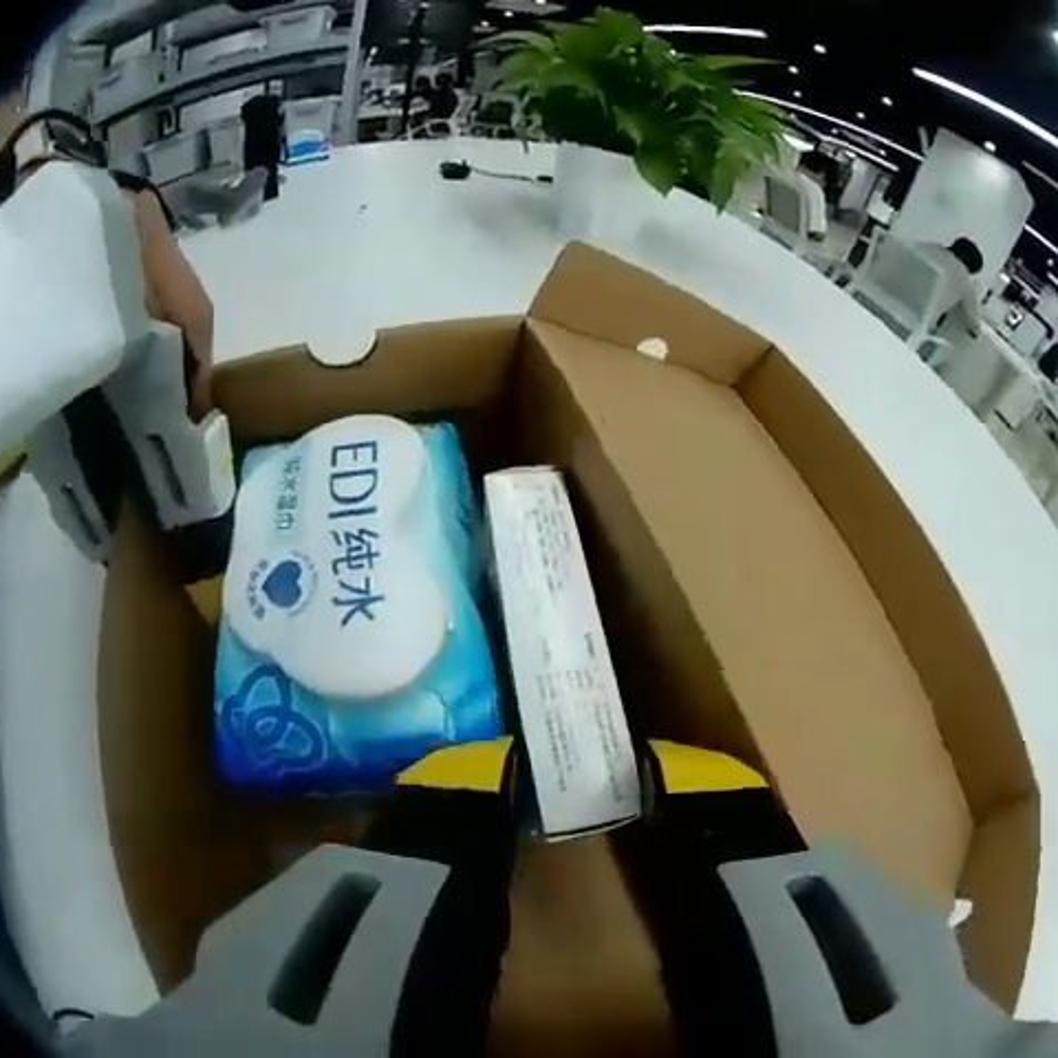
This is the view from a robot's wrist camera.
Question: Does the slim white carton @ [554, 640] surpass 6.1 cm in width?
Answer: No.

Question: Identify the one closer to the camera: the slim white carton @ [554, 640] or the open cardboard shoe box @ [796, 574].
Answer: The slim white carton.

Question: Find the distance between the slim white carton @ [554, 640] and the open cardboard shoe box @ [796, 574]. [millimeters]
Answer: 94 mm.

